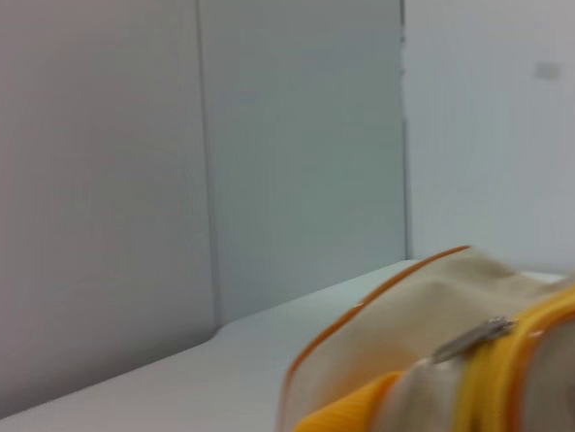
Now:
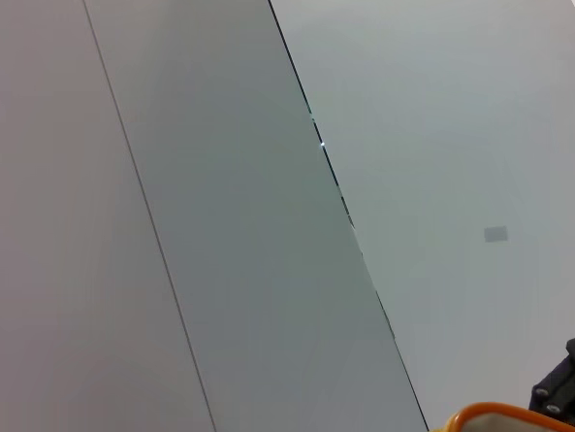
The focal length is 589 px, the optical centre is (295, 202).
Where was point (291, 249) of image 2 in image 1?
[344, 16]
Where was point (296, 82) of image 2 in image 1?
out of view
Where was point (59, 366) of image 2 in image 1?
[78, 27]
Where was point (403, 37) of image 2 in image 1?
out of view
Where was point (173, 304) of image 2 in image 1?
[206, 17]
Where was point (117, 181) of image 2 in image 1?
out of view
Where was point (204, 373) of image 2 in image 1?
[219, 97]
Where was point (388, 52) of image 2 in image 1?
out of view
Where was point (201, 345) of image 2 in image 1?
[224, 70]
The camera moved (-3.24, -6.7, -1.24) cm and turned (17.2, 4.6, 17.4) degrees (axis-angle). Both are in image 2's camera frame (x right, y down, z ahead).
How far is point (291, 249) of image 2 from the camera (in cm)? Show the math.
Match in image 1: (344, 16)
Lens distortion: small
With the camera's turn undone = (344, 16) rotated by (-17.2, -4.6, -17.4) degrees = (267, 197)
Parallax in y = 197 - 249 = -52 px
Pixels from centre = 197 - 202 = -5 px
Depth = (focal length * move down - pixels from centre * move ahead) / parallax = (589 * (-6.7) - (-5) * (-1.24)) / (-52) = (-3946.3 - 6.2) / (-52) = -3952.5 / (-52) = 76.0 cm
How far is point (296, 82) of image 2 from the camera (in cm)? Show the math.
Match in image 1: out of view, so can't triangulate
Estimated depth ≈ 86.0 cm
